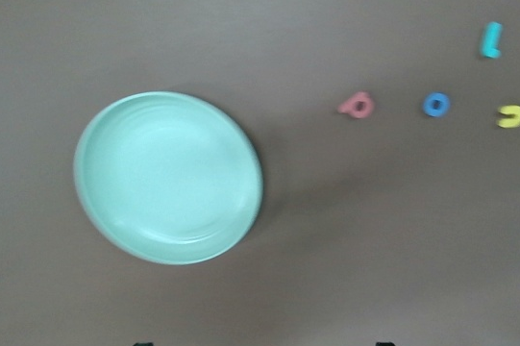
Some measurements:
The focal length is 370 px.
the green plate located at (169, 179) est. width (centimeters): 20.0
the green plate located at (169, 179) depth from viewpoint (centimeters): 42.4
